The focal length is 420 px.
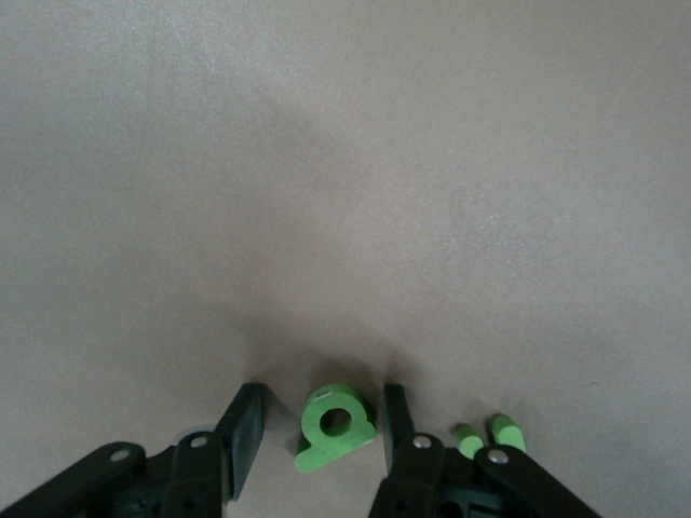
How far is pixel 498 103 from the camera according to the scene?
0.141 m

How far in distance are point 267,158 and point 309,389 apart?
84mm

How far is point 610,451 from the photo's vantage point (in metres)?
0.158

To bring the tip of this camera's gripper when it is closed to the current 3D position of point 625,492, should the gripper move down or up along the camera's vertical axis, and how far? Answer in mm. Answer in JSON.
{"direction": "down", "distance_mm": 26}

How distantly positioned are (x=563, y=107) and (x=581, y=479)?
0.139 meters

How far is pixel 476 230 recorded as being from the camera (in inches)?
5.77

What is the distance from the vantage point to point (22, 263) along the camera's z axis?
14.6 centimetres

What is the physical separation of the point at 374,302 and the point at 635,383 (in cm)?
10.3

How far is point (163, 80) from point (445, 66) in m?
0.094

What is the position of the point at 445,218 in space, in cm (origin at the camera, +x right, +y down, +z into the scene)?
(3.4, -1.6, 14.6)

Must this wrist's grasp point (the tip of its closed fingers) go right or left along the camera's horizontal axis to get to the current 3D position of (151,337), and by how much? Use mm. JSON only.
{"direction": "left", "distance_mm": 61}

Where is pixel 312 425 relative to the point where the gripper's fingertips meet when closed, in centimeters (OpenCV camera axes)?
(-0.2, -0.5, -1.8)

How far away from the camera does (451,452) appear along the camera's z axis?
0.119 metres

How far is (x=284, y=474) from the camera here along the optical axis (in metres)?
0.158

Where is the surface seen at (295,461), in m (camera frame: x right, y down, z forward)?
(-0.019, 0.071, 0.150)

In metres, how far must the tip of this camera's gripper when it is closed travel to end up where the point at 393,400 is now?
0.036

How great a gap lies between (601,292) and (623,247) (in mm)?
18

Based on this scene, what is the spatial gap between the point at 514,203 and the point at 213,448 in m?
0.123

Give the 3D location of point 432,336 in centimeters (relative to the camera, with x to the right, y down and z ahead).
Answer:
(3.0, 2.6, 15.1)

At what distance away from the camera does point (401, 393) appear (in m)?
0.149

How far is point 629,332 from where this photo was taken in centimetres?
15.2

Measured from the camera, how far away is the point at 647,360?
0.504 ft
